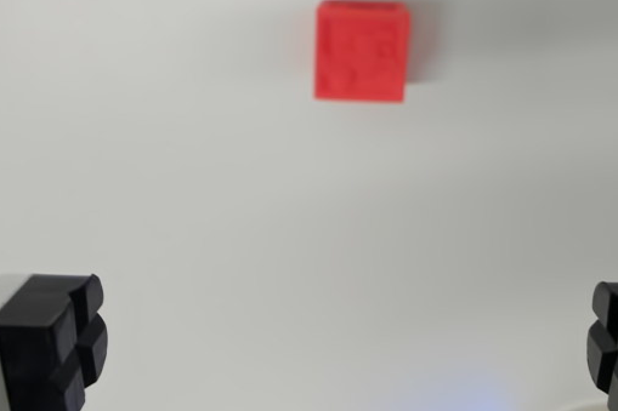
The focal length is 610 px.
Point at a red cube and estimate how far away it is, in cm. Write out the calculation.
Pixel: (363, 36)
Opposite edges: (317, 49), (407, 52)
Apparent size = √((407 − 317)² + (52 − 49)²) = 90 px
Real size ≈ 5.2 cm
Depth = focal length × real size ÷ apparent size = 610 × 5.2 ÷ 90 = 35.2 cm
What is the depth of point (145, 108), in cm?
42.2
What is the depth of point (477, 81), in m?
0.415
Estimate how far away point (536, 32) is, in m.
0.405
